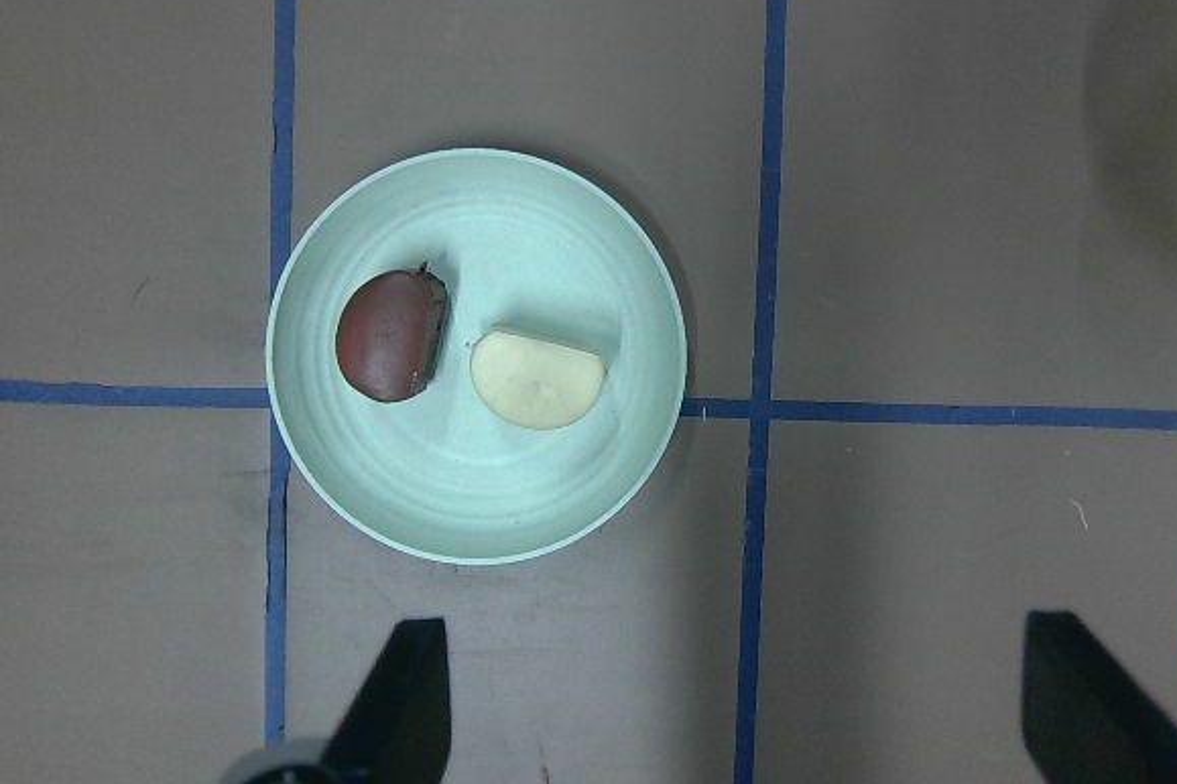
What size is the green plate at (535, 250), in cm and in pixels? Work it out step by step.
Physical span ~ 19.9 cm
Opposite edges: (267, 356), (686, 356)
Span in the image = 686 - 267 = 419 px
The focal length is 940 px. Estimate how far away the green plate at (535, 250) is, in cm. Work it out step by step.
Distance = focal length * physical span / span in the image = 940 * 19.9 / 419 = 44.6 cm
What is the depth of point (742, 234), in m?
0.475
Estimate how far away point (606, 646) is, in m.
0.484
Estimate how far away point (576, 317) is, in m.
0.471
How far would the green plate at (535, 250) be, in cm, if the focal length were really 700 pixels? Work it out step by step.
Distance = focal length * physical span / span in the image = 700 * 19.9 / 419 = 33.2 cm
